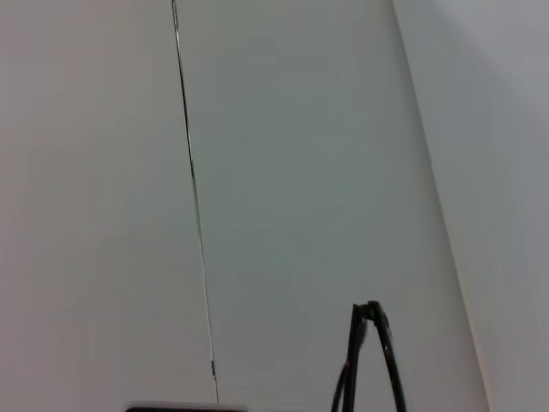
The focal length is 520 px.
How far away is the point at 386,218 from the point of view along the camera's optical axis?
858mm

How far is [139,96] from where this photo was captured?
843 millimetres

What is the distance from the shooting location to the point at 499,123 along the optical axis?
70.9 centimetres

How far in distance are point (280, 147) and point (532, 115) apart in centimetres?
37.8

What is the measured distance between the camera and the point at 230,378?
73.3 cm

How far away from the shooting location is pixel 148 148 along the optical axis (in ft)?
2.684

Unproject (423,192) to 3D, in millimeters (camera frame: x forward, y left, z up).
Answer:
(885, -243, 25)

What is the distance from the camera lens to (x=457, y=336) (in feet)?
2.677

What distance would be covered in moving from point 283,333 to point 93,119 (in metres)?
0.441

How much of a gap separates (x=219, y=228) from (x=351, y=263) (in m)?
0.215

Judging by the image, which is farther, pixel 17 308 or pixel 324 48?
pixel 324 48

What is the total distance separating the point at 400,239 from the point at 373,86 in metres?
0.283

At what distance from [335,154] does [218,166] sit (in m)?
0.200

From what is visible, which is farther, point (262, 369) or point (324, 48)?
point (324, 48)

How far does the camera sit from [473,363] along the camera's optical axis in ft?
2.632

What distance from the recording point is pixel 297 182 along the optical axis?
2.784ft

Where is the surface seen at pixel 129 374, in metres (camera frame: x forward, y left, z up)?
(0.710, 0.205, -0.227)

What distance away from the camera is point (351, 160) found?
0.879 meters

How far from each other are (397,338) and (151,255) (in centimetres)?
39.2

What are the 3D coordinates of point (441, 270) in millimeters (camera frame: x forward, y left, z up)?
(847, -261, -103)
